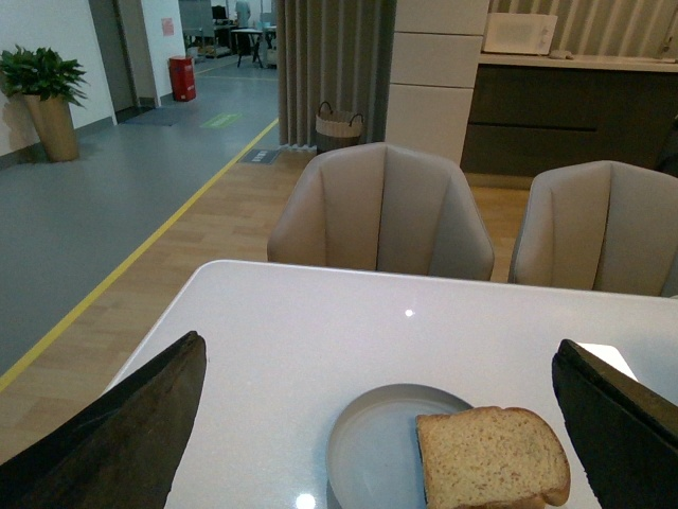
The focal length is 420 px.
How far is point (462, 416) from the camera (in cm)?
46.6
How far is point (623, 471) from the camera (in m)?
0.078
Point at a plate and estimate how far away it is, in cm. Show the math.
Pixel: (375, 472)
Edges: (335, 423), (419, 461)
Size in the image = sqrt((419 - 335)^2 + (461 - 423)^2) = 92 px
True size ≈ 10.0 cm
Distance = focal length * true size / size in the image = 420 * 10.0 / 92 = 45.7 cm
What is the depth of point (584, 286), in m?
0.923
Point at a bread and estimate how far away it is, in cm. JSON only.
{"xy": [488, 456], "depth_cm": 41.8}
